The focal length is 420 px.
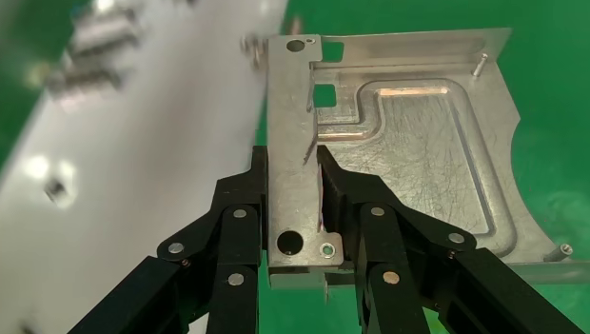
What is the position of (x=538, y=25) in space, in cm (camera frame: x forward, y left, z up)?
(40.4, -23.0, 13.5)

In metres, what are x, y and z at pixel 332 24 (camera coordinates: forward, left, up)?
(0.462, -0.041, 0.160)

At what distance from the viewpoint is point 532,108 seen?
1.201ft

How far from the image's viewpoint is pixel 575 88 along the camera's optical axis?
367 millimetres

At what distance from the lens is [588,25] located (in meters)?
0.393

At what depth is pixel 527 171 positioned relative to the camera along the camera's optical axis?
0.343m

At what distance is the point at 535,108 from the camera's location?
366 millimetres

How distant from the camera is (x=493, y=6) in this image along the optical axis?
425 mm

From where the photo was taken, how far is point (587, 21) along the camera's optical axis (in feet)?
1.295

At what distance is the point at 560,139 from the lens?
0.350 m

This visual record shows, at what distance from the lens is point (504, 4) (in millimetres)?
423

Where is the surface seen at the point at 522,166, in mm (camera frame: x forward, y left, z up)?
(346, -182, 1)
